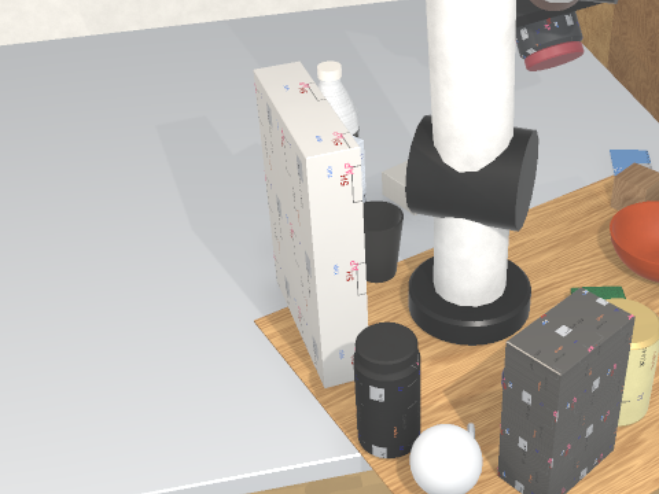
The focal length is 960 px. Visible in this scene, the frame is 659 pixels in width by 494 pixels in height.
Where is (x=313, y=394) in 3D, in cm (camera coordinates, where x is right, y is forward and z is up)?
(-1.6, 101.3, -15.4)

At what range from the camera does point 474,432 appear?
0.950 meters

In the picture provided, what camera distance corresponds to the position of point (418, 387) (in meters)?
0.897

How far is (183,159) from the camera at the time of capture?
1.425 m

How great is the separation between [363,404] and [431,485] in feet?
0.320

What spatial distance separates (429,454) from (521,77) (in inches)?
35.04

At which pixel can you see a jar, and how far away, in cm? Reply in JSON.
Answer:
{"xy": [387, 389], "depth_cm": 87.5}

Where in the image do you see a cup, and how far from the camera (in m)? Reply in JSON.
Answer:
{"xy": [382, 242], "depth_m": 1.113}

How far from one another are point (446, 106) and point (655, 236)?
418 millimetres

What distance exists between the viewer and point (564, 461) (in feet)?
2.804

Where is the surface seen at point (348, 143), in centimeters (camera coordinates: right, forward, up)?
(1.7, 86.9, 9.4)

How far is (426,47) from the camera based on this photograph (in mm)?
1697

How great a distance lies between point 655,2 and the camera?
1.804m

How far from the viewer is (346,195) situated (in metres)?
0.888

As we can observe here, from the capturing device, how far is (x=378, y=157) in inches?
55.14
